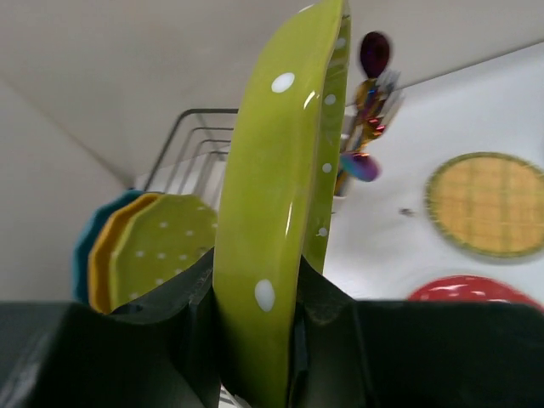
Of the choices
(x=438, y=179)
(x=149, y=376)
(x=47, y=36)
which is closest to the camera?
(x=149, y=376)

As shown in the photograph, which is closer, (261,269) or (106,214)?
(261,269)

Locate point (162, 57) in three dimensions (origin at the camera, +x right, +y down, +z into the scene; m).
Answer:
(-0.160, -0.229, 0.498)

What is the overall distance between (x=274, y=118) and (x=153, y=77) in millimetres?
513

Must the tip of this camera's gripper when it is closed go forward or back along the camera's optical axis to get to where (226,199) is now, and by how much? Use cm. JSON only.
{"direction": "back", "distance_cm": 6.4}

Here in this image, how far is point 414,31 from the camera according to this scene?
0.55 m

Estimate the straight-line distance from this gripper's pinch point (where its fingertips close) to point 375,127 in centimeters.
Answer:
26.5

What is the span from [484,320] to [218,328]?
0.229 feet

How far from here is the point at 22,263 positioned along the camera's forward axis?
408 mm

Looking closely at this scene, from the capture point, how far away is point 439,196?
0.51 metres

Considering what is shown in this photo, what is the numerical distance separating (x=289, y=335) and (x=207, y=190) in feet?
1.82

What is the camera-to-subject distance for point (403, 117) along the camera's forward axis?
61.9cm

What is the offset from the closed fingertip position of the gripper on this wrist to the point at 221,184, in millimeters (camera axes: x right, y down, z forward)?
(-81, -62, 466)

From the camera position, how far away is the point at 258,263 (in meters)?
0.08

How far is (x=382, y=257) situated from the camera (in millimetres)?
502

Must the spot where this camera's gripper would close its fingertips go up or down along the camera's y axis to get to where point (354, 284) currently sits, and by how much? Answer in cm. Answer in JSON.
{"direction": "down", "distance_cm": 9.5}

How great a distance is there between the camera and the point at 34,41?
44.1cm

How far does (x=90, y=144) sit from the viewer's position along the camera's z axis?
0.61m

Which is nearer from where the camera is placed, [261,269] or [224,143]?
[261,269]

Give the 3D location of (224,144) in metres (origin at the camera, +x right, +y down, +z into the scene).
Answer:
(-0.083, -0.123, 0.629)

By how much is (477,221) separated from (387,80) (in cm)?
27.0

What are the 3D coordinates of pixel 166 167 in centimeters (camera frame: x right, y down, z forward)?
(-20.9, -8.6, 68.0)

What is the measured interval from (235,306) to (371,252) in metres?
0.46

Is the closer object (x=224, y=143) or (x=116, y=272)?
(x=116, y=272)

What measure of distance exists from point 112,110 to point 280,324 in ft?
1.91

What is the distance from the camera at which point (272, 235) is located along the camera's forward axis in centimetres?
7.9

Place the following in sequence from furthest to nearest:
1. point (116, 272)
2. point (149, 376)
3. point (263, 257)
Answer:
point (116, 272) → point (263, 257) → point (149, 376)
